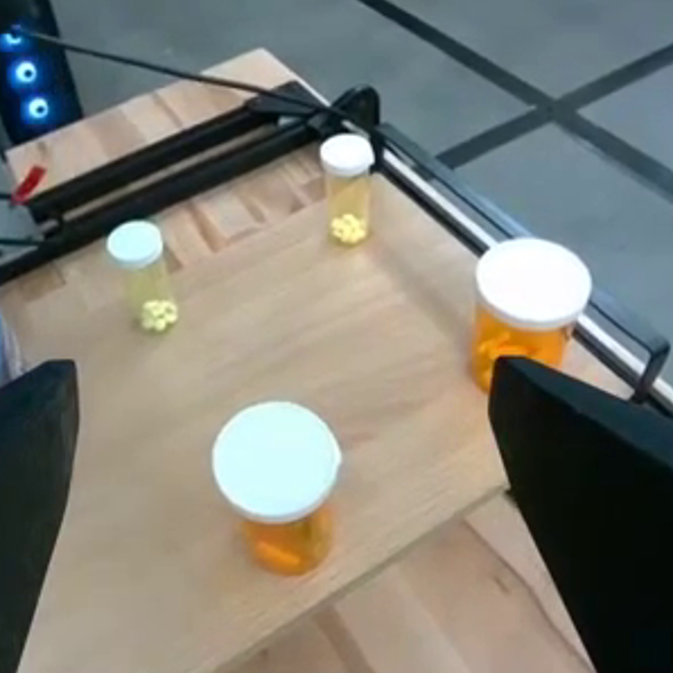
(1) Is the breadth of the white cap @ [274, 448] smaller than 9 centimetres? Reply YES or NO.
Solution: YES
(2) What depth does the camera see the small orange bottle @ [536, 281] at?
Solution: Approximately 30.0 centimetres
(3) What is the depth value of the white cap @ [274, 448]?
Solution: Approximately 26.4 centimetres
